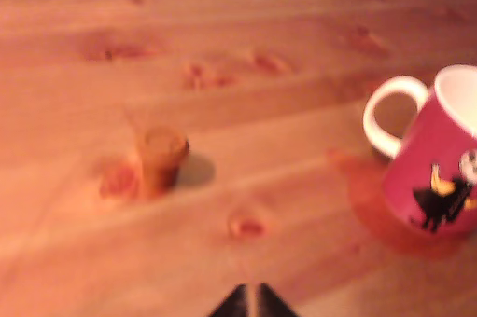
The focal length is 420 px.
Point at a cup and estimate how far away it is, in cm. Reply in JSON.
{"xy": [455, 153], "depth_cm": 23.3}
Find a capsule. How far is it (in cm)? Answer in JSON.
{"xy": [161, 158], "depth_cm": 23.4}
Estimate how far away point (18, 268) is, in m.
0.207
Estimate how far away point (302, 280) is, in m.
0.241
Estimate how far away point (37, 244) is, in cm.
21.7
